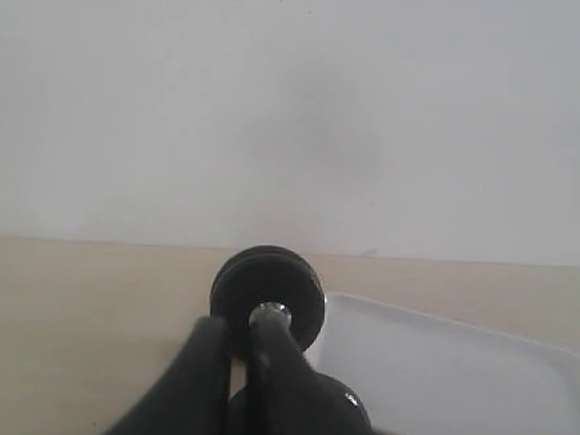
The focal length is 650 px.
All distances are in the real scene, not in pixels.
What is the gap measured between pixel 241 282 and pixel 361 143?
288mm

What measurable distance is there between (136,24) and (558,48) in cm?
43.8

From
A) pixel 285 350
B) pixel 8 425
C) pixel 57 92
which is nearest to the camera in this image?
pixel 285 350

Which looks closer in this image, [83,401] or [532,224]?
[83,401]

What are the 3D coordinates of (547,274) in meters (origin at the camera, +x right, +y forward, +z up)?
(0.314, 0.829, -0.070)

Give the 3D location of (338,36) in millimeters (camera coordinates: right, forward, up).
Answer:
(48, 651, 179)

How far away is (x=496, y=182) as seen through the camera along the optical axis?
0.776m

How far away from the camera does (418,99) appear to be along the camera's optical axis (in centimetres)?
70.3

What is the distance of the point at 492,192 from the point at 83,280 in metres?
0.472

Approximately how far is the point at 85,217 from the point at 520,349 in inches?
17.64

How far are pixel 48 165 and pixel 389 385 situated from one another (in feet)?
1.264

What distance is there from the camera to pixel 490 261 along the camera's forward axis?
0.830m

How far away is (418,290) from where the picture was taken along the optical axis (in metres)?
0.719

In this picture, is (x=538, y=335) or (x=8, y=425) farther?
(x=538, y=335)

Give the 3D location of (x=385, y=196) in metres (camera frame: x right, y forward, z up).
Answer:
(0.108, 0.752, 0.024)

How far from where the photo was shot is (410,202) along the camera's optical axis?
0.763 meters

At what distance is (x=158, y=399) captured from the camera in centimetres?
8.9

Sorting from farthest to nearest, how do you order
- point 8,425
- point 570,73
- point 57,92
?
point 570,73, point 57,92, point 8,425

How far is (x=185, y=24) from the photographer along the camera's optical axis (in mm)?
608

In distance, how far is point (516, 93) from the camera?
72.7 centimetres

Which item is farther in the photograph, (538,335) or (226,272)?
(538,335)

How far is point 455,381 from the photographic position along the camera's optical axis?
21.98 inches

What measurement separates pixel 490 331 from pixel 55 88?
0.474 m
